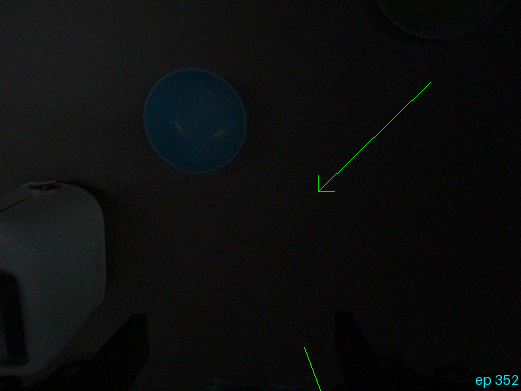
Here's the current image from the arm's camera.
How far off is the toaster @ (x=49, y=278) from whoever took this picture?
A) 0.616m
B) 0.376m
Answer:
B
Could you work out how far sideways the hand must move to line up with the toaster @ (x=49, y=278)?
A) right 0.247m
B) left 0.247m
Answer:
B
